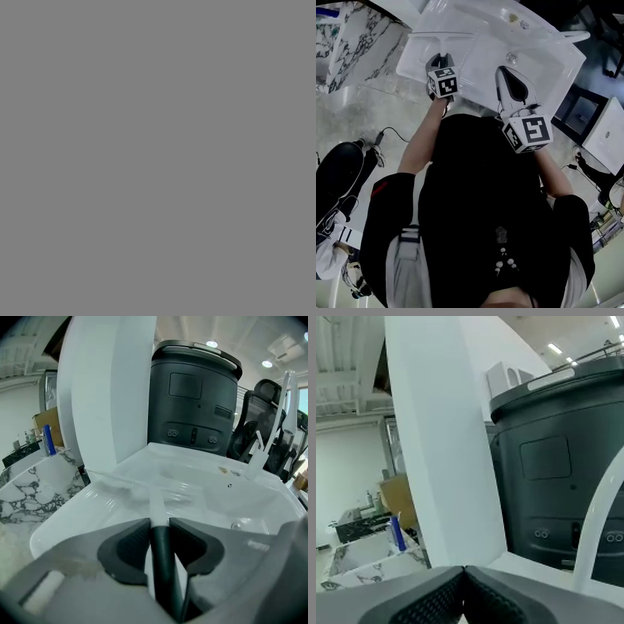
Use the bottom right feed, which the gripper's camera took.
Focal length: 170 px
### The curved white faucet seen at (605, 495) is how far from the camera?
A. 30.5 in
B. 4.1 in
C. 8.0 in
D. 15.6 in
B

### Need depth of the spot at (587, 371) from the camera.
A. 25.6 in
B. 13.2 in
B

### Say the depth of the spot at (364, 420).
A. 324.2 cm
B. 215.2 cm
A

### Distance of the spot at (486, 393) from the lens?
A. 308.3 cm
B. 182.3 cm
B

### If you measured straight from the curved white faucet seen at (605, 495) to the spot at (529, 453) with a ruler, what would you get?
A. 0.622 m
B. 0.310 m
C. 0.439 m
C

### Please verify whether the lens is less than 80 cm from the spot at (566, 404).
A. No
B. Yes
B

